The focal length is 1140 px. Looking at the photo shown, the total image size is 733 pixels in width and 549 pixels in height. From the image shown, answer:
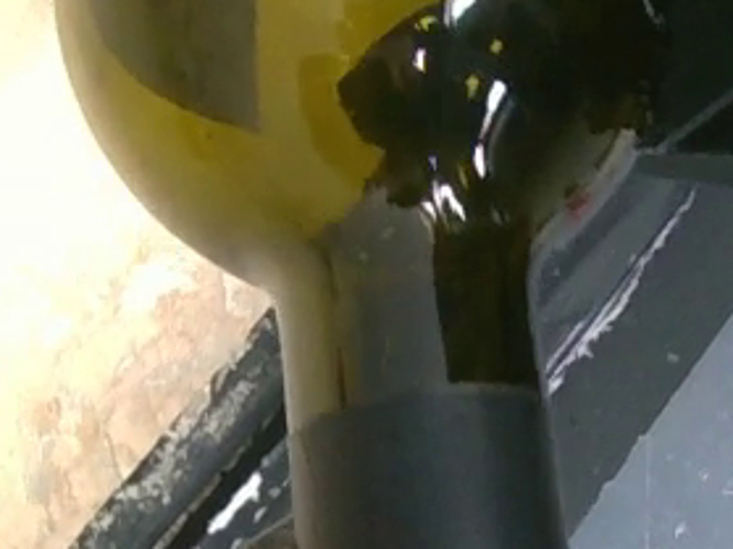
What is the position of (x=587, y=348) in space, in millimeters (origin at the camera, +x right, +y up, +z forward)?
(71, -24, 362)

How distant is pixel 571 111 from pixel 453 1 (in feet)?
0.058

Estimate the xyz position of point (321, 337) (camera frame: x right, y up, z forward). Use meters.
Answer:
(-0.004, -0.006, 0.118)

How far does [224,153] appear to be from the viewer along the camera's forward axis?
4.82 inches

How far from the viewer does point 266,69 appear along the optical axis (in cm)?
11.7

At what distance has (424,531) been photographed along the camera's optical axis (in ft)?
0.346

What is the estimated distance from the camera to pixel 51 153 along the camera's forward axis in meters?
0.275

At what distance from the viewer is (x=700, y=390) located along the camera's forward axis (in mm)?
395

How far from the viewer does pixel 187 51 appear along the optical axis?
0.120 meters

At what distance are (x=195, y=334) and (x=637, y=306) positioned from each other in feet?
0.481

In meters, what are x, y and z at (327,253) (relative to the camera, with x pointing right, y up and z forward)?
(-0.003, 0.002, 0.120)

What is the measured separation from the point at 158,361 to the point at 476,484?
201 mm

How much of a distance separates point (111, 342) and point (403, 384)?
0.191m

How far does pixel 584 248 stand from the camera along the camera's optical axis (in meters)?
0.355

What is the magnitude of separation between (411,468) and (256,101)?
0.130 ft

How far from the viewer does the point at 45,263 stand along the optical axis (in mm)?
279

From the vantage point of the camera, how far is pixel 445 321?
114 mm
